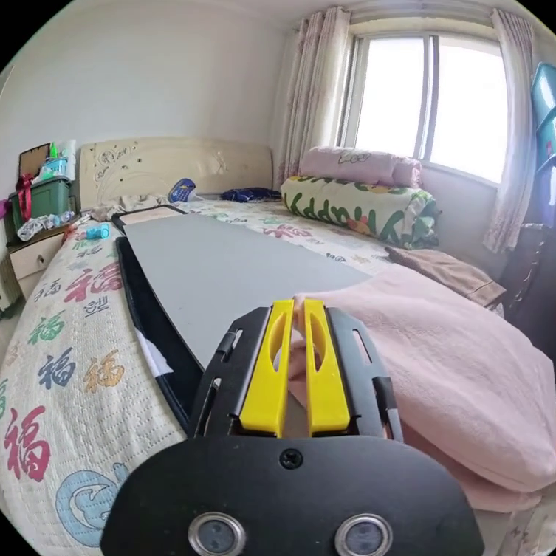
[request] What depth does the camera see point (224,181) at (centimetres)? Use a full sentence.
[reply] The distance between the lens and point (224,181) is 282.0 cm.
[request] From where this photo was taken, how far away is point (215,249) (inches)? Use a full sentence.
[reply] Looking through the camera, point (215,249) is about 33.4 in away.
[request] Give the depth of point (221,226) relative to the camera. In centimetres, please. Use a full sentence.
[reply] From where the picture was taken, point (221,226) is about 123.4 cm away.
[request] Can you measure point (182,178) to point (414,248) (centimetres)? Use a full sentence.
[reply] Taking depth into account, point (182,178) and point (414,248) are 273.4 cm apart.
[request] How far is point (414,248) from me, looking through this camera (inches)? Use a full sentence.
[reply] Point (414,248) lies at roughly 50.8 in from the camera.
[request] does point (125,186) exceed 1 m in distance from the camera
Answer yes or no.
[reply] Yes.
